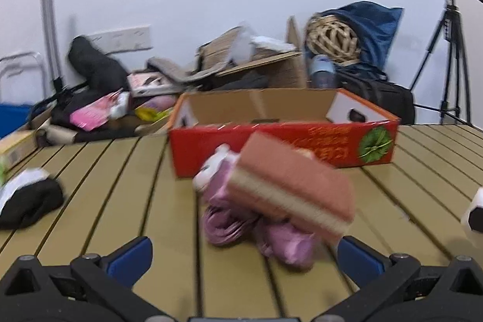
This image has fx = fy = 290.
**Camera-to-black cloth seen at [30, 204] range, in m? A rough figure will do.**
0.29

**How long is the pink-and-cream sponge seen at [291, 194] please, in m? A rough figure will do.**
0.10

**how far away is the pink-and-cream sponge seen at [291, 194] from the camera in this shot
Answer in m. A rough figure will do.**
0.21

